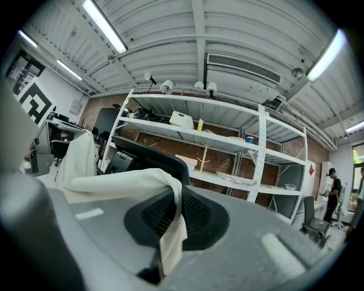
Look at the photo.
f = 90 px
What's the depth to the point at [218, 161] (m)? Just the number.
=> 1.35
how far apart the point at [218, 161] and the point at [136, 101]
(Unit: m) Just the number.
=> 1.77
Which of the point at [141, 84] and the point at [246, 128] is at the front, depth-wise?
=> point at [246, 128]
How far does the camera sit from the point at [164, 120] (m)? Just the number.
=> 1.05
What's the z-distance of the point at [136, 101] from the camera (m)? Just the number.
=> 1.36
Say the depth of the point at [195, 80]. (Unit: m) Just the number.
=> 1.68
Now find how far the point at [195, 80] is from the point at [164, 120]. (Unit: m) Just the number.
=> 1.42
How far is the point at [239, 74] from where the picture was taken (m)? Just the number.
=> 0.99
